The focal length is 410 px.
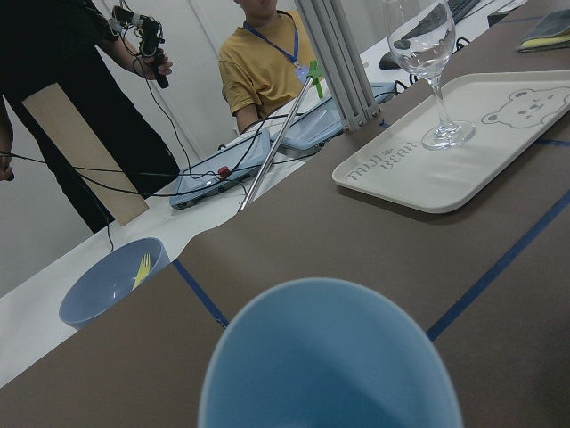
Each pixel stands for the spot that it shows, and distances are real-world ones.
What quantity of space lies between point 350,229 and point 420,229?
8.6 cm

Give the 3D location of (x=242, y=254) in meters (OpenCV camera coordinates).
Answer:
(-0.057, 0.051, 0.555)

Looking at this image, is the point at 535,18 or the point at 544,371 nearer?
the point at 544,371

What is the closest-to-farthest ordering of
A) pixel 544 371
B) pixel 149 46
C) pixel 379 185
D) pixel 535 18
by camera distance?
pixel 544 371 < pixel 379 185 < pixel 535 18 < pixel 149 46

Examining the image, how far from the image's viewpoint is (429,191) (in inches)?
19.04

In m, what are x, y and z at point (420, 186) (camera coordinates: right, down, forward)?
(0.163, -0.036, 0.500)

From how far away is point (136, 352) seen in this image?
0.485m

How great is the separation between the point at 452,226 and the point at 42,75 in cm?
99.5

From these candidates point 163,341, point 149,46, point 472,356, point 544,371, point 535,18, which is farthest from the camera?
point 149,46

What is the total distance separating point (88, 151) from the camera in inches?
42.11

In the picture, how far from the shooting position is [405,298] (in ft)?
1.235

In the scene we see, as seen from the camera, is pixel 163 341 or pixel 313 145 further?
pixel 313 145

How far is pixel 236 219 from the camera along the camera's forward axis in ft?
2.114

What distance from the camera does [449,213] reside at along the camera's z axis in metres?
0.441

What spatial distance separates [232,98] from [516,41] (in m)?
1.121

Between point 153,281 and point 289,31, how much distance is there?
131.8 cm

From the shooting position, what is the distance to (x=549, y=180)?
416 millimetres

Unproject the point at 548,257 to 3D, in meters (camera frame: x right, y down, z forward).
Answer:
(0.219, 0.034, 0.344)

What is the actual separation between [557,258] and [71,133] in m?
1.063

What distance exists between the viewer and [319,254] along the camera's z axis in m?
0.482

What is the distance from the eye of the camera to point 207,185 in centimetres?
102.8

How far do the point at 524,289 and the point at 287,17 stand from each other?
1547 millimetres
